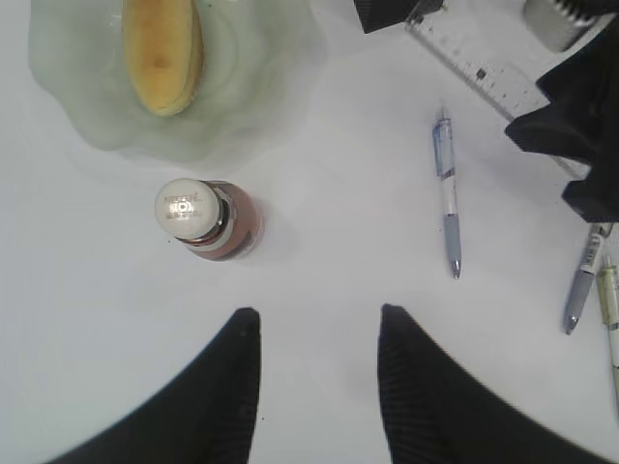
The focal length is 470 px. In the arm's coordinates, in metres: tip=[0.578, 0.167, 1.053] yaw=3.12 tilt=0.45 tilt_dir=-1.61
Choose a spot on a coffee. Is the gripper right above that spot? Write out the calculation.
Coffee: at (208, 220)
Going straight down, the gripper lands at: (310, 279)
Offset right in the image ≈ -0.056 m
Offset up in the image ≈ 0.039 m
Image right, in the arm's axes = (cos(yaw), sin(yaw)) = (cos(3.12), sin(3.12)) = (-1.000, 0.022)
Image up, in the arm's axes = (-sin(yaw), cos(yaw)) = (-0.022, -1.000)
Move = offset right × image right + offset up × image up = -0.056 × (-1.000, 0.022) + 0.039 × (-0.022, -1.000) = (0.055, -0.040) m
Target = tip + move = (0.578, 0.167) + (0.055, -0.040) = (0.633, 0.127) m
Distance to move = √(0.055² + (-0.040)²) = 0.068 m
Lined up (within 0.02 m)? 0.068 ≥ 0.02, so no
